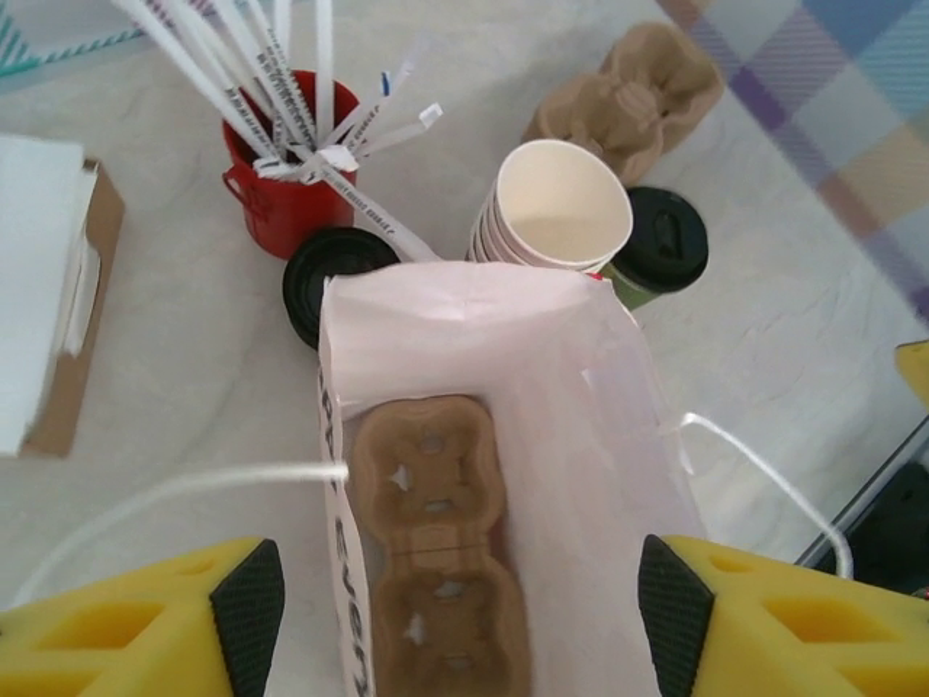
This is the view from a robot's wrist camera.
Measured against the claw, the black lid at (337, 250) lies left.
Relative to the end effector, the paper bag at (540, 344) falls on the right.
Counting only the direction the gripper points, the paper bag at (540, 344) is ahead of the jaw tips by 203 mm.
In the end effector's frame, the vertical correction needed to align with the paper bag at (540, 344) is 57 mm down.
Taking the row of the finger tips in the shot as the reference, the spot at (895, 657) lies below it.
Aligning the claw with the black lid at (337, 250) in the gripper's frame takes 90 mm to the left and 49 mm down.
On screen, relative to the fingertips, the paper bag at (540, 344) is higher.
